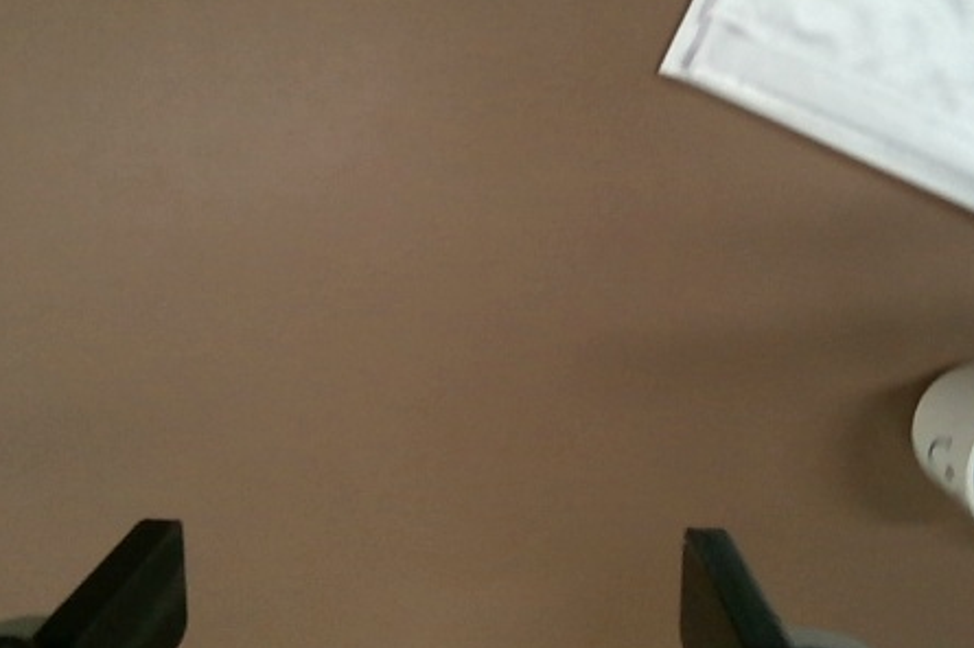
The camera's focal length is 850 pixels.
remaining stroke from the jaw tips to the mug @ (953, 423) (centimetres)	34
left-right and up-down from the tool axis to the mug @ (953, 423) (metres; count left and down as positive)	-0.29, 0.07
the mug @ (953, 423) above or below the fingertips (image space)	above
